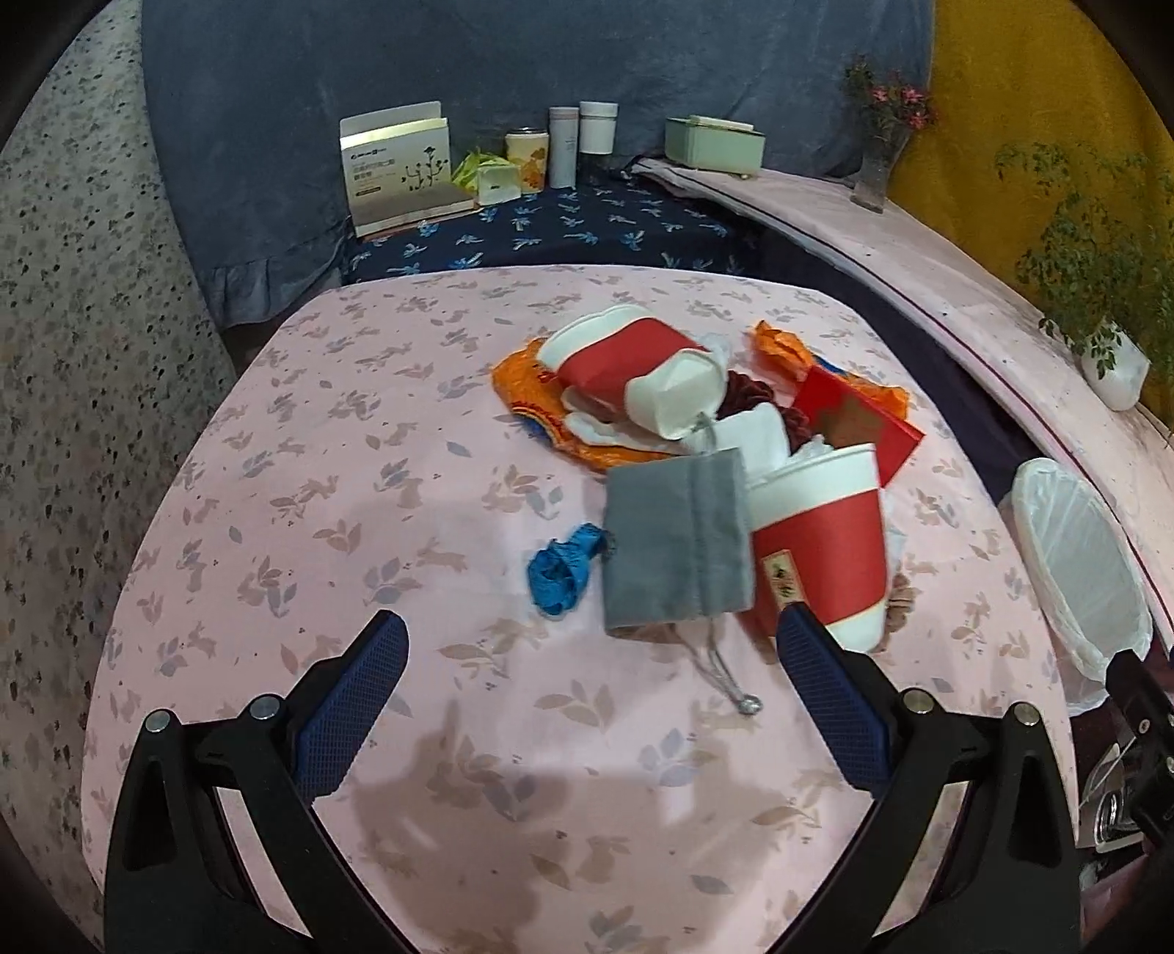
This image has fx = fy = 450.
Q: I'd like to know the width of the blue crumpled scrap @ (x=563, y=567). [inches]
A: 1.1 inches
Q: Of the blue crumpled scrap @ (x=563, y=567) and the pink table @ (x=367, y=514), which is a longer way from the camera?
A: The pink table
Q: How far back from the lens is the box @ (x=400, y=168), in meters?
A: 0.647 meters
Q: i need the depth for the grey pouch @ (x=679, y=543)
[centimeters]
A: 18.7 centimeters
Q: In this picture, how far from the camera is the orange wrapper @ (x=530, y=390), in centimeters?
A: 28.2 centimeters
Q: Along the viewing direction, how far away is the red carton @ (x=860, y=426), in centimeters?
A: 25.8 centimeters
